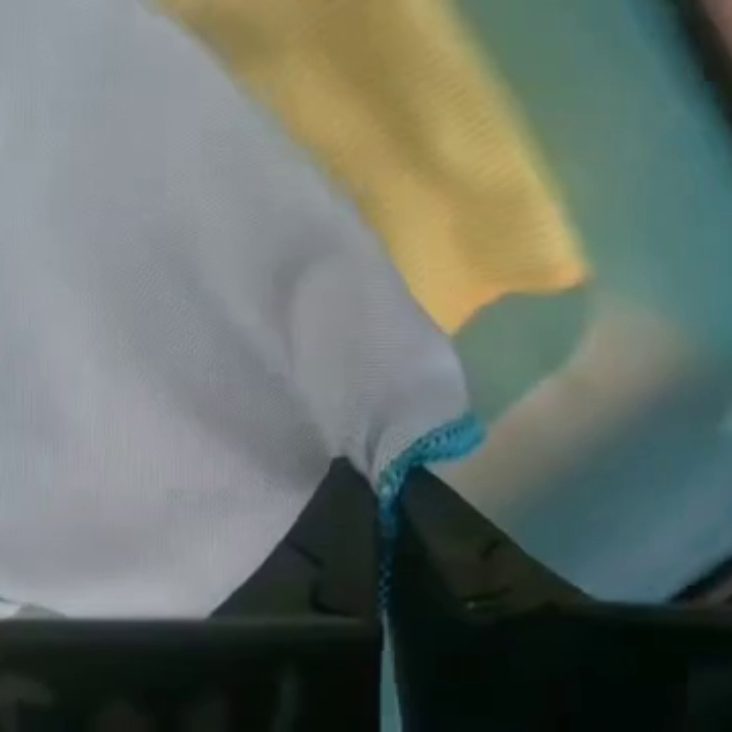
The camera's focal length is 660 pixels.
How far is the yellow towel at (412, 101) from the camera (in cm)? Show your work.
Actual span ≈ 3.8 cm
Opposite edges: (330, 173), (474, 48)
Span in the image = sqrt((474 - 330)^2 + (173 - 48)^2) = 191 px
Depth = focal length * actual span / span in the image = 660 * 3.8 / 191 = 13.1 cm
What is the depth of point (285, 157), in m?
0.134
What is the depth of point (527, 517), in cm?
19.0
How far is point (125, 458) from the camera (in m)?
0.153
